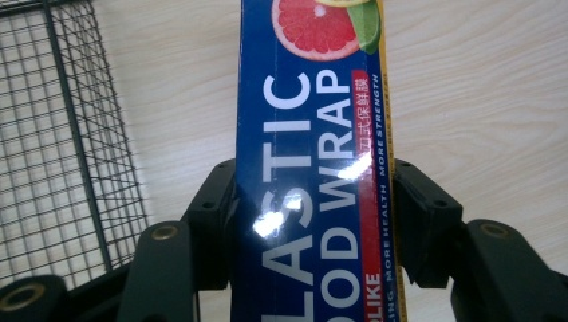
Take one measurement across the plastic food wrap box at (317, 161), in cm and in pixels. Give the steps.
True size ≈ 4.6 cm
Endpoints: (236, 161), (391, 161)
Apparent size = 391 - 236 = 155 px
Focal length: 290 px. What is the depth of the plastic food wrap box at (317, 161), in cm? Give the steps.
Depth = focal length * true size / apparent size = 290 * 4.6 / 155 = 8.6 cm
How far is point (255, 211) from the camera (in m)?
0.084
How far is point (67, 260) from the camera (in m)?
0.225
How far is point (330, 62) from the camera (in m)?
0.092
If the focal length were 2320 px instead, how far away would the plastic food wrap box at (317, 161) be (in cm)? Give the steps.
Depth = focal length * true size / apparent size = 2320 * 4.6 / 155 = 68.9 cm
